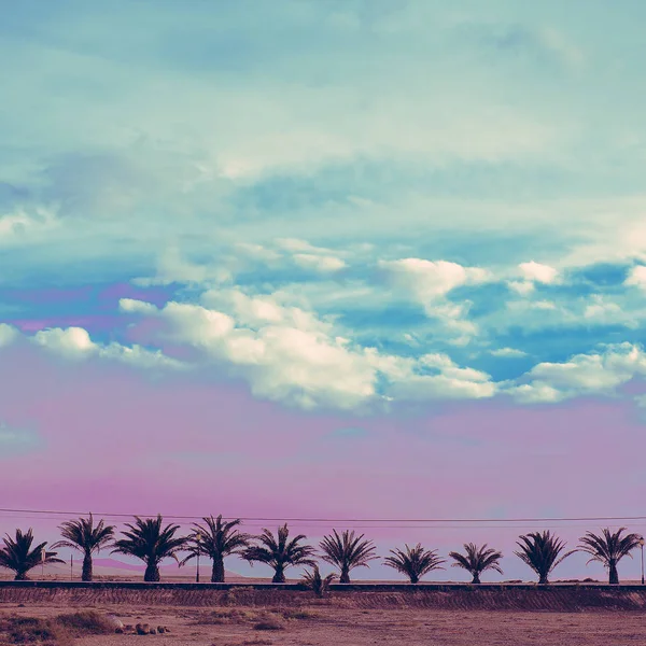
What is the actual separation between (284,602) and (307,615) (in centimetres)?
726

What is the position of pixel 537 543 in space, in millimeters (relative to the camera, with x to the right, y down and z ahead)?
(14105, 14459, 60156)

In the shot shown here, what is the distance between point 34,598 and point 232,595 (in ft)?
33.5

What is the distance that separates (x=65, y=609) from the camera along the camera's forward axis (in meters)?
43.4

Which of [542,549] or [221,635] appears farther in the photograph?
[542,549]

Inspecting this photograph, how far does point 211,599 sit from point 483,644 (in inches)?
809

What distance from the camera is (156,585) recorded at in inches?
2016

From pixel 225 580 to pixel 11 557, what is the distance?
15.4 meters

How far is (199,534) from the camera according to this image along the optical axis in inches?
2315

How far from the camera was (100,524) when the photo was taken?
57.8m

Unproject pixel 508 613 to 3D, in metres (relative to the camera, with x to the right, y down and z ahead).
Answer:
(9.67, 15.10, 47.69)

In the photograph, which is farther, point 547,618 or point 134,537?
point 134,537

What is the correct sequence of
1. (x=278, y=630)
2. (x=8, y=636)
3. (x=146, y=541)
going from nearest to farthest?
(x=8, y=636) < (x=278, y=630) < (x=146, y=541)

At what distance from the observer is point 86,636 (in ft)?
108

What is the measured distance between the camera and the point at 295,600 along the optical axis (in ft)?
163

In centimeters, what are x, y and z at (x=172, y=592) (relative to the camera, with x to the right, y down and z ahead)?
(-818, 1469, 4991)

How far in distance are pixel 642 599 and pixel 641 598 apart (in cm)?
16

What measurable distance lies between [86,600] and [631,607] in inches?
1151

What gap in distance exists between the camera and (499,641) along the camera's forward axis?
3347cm

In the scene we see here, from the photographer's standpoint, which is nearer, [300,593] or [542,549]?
[300,593]

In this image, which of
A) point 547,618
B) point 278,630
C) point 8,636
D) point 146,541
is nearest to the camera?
point 8,636

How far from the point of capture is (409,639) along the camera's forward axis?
33.9 metres

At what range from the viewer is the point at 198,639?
3266 centimetres
